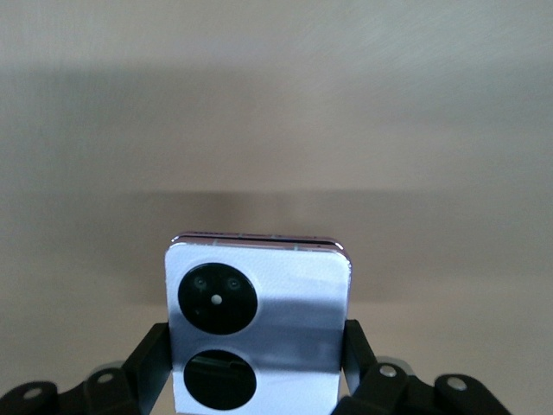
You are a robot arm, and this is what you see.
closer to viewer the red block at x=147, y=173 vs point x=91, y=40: Red block not found
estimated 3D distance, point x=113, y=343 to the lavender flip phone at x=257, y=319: 197 mm
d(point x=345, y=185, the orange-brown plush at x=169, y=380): Not visible
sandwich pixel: Not visible
